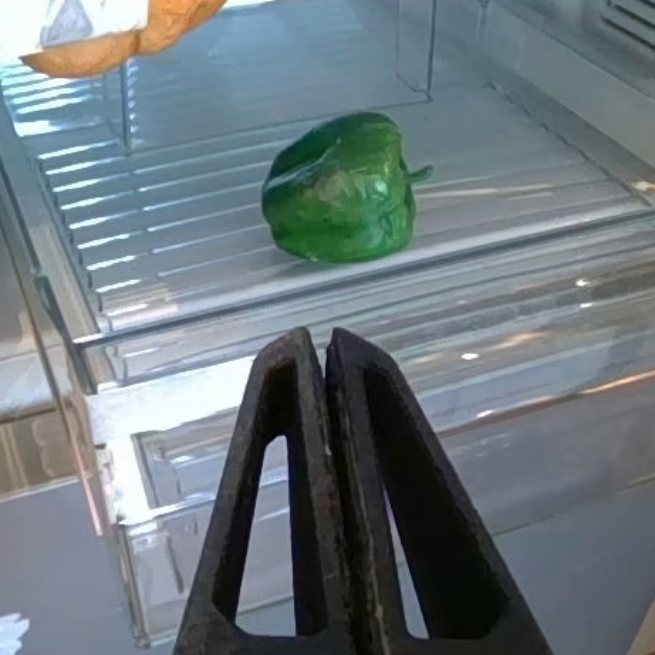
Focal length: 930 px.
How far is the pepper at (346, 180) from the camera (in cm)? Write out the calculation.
Actual size ≈ 8.5 cm
Edges: (323, 260), (366, 113)
Size in pixels = √((366 - 323)² + (260 - 113)²) = 153 px
Distance from the camera = focal length · actual size / size in pixels = 930 · 8.5 / 153 = 51.7 cm
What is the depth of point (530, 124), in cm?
69.5
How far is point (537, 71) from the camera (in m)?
0.708
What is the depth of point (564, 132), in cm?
67.3
